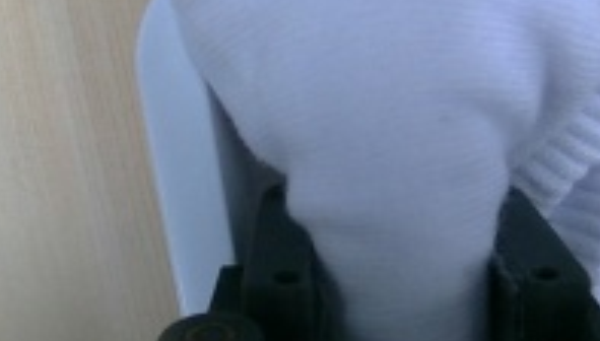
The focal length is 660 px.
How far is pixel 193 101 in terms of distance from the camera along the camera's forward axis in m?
0.09

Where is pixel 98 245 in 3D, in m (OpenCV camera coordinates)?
(-0.054, 0.020, 0.180)

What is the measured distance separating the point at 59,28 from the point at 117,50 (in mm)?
16

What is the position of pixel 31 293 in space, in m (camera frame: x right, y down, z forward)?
(-0.073, 0.034, 0.184)

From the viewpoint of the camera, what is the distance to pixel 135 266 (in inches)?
7.07

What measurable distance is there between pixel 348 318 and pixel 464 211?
20 mm

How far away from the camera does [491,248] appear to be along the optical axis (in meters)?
0.09

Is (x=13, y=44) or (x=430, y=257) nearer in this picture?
(x=430, y=257)

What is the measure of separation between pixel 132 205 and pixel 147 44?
96mm

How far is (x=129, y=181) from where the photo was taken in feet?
0.58

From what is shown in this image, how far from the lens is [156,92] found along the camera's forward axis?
0.09m

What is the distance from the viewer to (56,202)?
0.18 meters

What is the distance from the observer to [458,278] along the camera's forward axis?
0.08 meters

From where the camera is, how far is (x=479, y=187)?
83 mm

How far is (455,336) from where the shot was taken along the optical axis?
0.08 metres

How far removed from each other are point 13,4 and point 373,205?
0.433ft

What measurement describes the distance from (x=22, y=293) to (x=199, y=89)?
122 millimetres

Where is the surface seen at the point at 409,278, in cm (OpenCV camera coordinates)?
(1.4, 1.4, 8.3)

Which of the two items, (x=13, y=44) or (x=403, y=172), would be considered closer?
(x=403, y=172)
